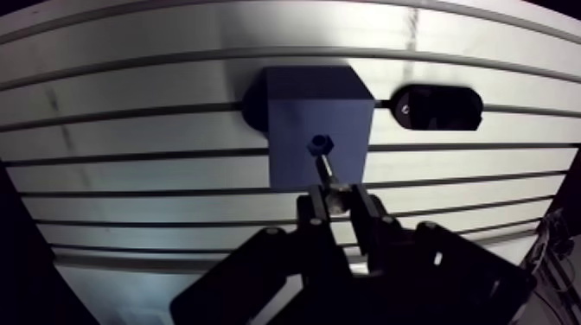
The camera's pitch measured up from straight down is 36 deg.
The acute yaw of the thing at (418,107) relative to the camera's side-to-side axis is 14 deg.
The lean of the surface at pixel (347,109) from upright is 88 deg.
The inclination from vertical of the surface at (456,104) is 17 deg.
